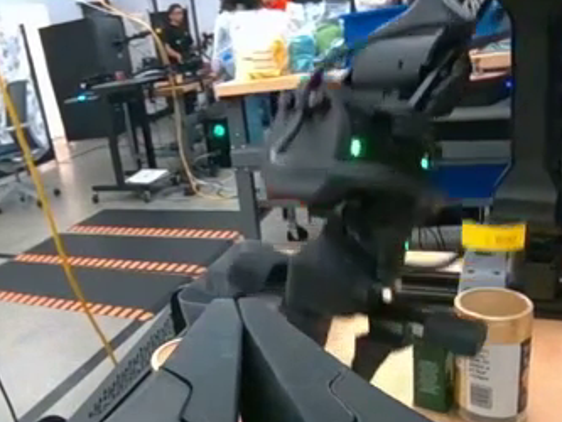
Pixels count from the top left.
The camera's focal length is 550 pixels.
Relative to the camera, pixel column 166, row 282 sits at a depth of 287 cm.
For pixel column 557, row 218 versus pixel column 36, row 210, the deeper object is pixel column 36, row 210.
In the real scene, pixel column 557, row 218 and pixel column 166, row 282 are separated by 244 cm, point to point.
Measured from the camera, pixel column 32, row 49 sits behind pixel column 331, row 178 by 487 cm.
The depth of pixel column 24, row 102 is 505 cm.
